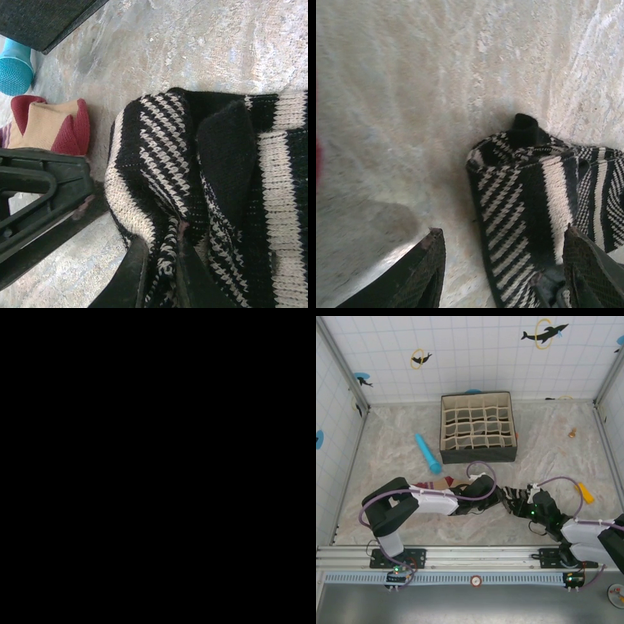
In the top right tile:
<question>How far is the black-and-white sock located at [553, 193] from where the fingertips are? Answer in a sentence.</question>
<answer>The gap between the jaw tips and the black-and-white sock located at [553, 193] is about 2.9 centimetres.</answer>
